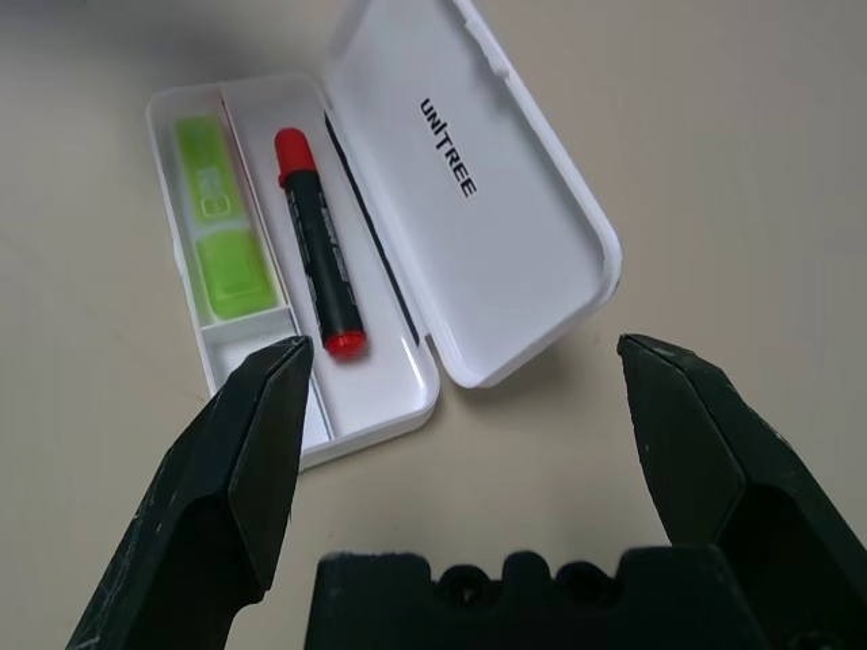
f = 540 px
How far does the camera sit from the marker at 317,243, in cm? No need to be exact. 23 centimeters
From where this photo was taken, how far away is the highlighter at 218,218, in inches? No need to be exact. 9 inches
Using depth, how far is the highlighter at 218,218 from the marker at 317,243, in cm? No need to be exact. 5 centimeters
